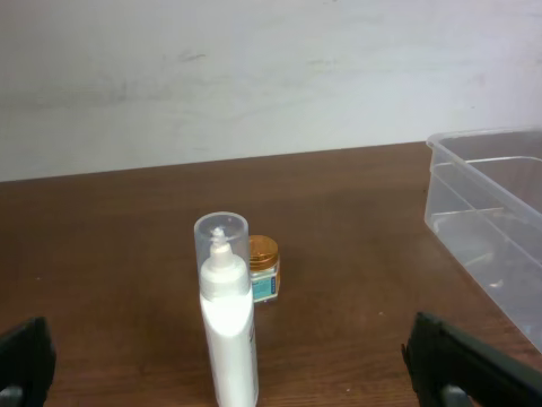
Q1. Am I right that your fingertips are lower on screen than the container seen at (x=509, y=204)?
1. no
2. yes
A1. 2

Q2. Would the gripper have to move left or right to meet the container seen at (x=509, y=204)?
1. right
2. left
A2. 1

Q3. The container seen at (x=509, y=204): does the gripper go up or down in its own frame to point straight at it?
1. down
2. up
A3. 1

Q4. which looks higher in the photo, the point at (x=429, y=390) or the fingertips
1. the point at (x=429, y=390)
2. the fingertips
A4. 2

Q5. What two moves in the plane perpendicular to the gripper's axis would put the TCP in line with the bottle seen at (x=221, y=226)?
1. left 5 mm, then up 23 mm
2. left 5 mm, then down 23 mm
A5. 2

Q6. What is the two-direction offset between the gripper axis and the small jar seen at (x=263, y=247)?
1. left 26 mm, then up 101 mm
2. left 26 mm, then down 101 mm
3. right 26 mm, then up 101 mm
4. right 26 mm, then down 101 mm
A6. 4

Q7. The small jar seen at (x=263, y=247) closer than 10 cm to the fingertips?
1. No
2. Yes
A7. 1

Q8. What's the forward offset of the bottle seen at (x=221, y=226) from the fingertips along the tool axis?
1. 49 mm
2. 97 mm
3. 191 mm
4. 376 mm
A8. 2

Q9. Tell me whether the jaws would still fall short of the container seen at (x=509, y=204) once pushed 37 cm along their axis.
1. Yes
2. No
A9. 2

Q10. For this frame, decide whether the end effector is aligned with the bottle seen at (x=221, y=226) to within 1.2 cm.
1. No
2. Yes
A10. 1

